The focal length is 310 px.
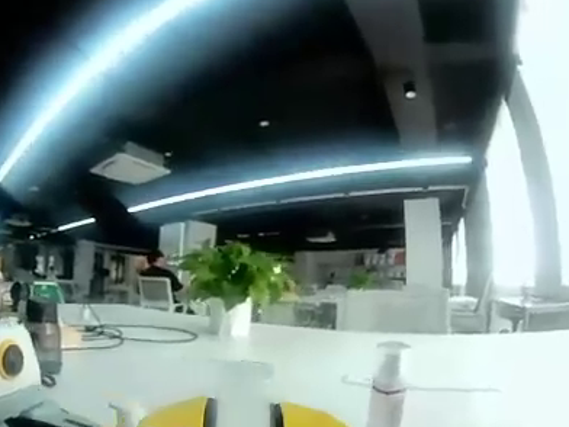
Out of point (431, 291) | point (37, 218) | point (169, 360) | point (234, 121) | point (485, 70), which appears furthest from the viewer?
point (37, 218)

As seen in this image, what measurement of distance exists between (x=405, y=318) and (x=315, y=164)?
3126 mm

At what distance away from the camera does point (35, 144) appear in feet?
9.949

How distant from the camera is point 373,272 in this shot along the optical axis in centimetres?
539.7

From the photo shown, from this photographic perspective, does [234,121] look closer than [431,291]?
No

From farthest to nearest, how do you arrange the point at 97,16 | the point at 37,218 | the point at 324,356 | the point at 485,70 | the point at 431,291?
the point at 37,218
the point at 485,70
the point at 97,16
the point at 431,291
the point at 324,356

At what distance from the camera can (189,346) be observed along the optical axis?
0.753 m

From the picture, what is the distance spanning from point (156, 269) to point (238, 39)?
2822 mm

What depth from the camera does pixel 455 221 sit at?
5.205 meters

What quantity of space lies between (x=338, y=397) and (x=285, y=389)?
96mm

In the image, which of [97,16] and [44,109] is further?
[44,109]

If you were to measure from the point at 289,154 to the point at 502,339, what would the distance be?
3.383 meters

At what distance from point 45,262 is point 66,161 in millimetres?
2193

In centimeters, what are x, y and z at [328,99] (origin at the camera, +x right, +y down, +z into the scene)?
(45.7, -115.1, 293.6)

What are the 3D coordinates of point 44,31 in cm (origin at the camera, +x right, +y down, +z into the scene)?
(-185.7, -161.1, 160.5)

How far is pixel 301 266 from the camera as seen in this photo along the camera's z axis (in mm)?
5591

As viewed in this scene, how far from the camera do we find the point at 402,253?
5411 mm

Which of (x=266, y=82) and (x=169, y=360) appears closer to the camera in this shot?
(x=169, y=360)

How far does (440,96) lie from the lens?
269.7cm

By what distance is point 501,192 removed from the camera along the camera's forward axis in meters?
2.992

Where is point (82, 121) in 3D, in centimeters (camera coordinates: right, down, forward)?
(-227.8, -116.1, 289.7)

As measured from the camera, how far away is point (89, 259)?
15.347 feet

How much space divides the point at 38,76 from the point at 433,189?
18.142ft
